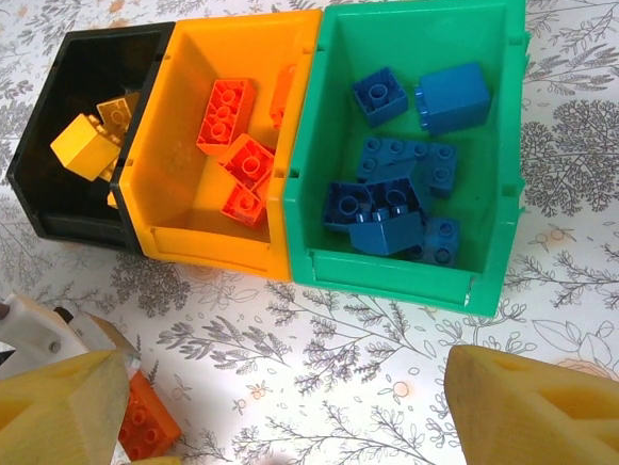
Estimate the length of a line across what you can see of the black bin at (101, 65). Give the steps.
Physical size ~ 18.1 cm
Endpoints: (70, 240), (100, 30)
Size in pixels = sqrt((100 - 70)**2 + (240 - 30)**2) = 212 px
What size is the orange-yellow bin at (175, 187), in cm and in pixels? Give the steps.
Physical size ~ 18.2 cm
Endpoints: (201, 264), (230, 17)
Size in pixels = sqrt((230 - 201)**2 + (264 - 17)**2) = 249 px
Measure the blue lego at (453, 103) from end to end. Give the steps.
Physical size ~ 4.3 cm
Endpoints: (445, 69), (460, 130)
Size in pixels = sqrt((460 - 445)**2 + (130 - 69)**2) = 63 px
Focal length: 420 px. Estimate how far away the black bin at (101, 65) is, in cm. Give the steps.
Distance = focal length * physical size / size in pixels = 420 * 18.1 / 212 = 35.9 cm
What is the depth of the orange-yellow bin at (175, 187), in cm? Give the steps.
Distance = focal length * physical size / size in pixels = 420 * 18.2 / 249 = 30.7 cm
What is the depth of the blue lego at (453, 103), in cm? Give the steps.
Distance = focal length * physical size / size in pixels = 420 * 4.3 / 63 = 28.7 cm
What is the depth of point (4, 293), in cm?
39.7
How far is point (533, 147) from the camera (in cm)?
27.9
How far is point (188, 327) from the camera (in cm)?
32.1
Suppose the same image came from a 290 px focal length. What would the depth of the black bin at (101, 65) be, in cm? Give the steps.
Distance = focal length * physical size / size in pixels = 290 * 18.1 / 212 = 24.8 cm
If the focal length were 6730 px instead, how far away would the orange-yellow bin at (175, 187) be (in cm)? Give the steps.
Distance = focal length * physical size / size in pixels = 6730 * 18.2 / 249 = 491.9 cm
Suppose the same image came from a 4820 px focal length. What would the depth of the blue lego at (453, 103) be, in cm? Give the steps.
Distance = focal length * physical size / size in pixels = 4820 * 4.3 / 63 = 329.0 cm
